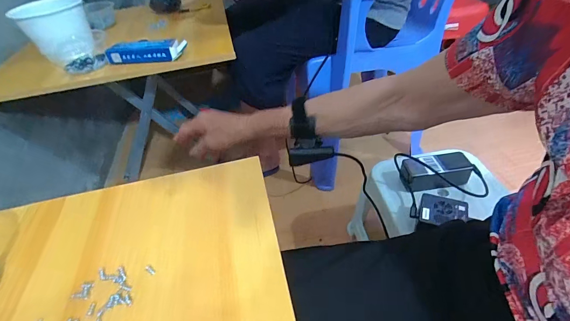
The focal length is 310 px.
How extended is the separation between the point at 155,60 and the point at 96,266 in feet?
1.597

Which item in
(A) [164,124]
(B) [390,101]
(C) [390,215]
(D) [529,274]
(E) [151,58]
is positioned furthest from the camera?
(A) [164,124]

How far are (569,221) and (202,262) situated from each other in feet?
0.947

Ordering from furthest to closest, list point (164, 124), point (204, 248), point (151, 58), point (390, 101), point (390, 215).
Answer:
point (164, 124) → point (151, 58) → point (390, 215) → point (390, 101) → point (204, 248)

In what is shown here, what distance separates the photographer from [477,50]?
253mm

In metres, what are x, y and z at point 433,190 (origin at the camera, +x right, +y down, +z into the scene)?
(0.305, 0.062, 0.625)

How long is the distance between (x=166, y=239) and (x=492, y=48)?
34.9cm

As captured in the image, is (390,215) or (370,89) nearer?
(370,89)

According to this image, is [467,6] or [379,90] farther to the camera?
[467,6]

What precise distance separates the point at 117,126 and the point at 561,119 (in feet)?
3.858

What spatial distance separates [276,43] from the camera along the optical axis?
0.764 meters

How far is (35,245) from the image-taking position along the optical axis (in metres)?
0.332

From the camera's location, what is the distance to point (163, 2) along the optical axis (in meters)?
0.884

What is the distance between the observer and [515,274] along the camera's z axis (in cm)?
25.0

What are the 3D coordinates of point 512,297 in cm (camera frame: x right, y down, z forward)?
(18.7, 11.2, 25.1)

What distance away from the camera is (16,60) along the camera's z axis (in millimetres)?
642

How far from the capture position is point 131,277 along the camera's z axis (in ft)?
0.960

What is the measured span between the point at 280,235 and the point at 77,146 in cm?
71.1

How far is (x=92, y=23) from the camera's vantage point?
2.717 feet

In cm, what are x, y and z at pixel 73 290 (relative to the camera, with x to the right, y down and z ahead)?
(-20.1, 12.3, 28.9)

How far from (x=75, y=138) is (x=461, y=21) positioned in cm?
136.0

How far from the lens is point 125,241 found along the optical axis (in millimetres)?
325
